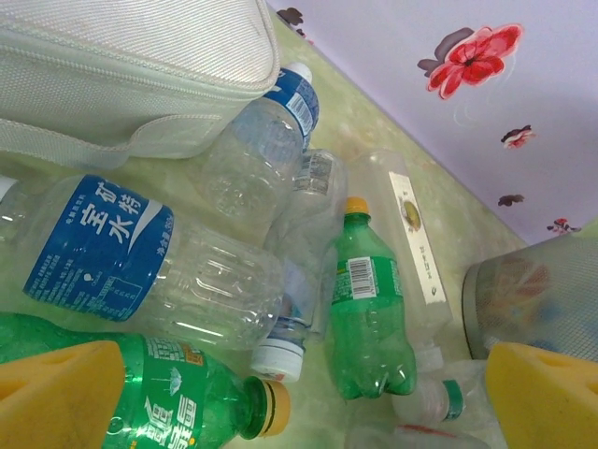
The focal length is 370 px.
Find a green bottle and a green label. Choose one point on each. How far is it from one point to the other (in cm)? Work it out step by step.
Green bottle: at (370, 354), depth ≈ 25.8 cm
Green label: at (364, 278), depth ≈ 27.4 cm
Difference in the image plane ≈ 5.2 cm
Depth difference = 27.4 - 25.8 = 1.6 cm
Distance = √(difference in the image plane² + depth difference²) = √(5.2² + 1.6²) = 5.4 cm
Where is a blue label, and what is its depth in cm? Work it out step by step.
Location: (100, 259)
Edges: (76, 310), (134, 192)
Apparent size = √((134 - 76)² + (310 - 192)²) = 131 px
True size ≈ 5.9 cm
Depth = focal length · true size / apparent size = 370 · 5.9 / 131 = 16.7 cm
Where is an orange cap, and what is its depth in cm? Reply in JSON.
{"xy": [356, 205], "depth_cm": 31.9}
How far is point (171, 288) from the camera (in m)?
0.176
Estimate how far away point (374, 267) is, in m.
0.278
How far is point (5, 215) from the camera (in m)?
0.154
